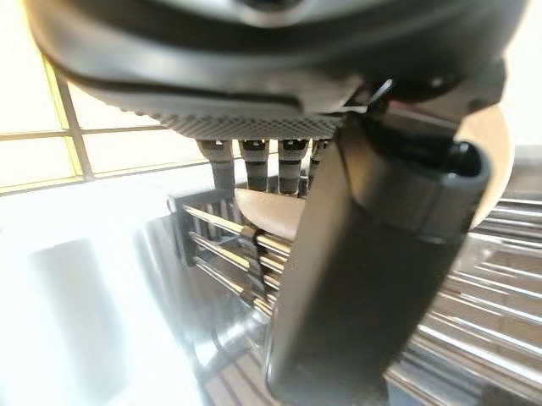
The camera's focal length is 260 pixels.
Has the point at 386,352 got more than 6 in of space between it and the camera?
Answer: no
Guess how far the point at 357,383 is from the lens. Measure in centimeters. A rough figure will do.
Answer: 8 cm
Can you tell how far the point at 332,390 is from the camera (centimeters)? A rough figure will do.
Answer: 8 cm
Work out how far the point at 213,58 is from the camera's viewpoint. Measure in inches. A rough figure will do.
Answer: 2 in
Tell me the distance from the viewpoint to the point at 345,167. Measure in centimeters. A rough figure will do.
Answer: 5 cm
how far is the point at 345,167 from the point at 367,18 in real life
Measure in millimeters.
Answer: 25 mm
